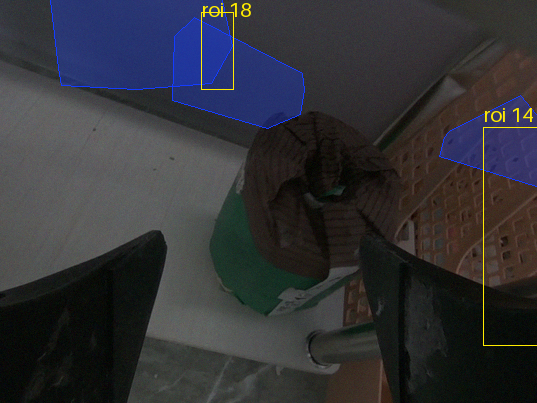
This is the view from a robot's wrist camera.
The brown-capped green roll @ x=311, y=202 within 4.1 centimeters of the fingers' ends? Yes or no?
no
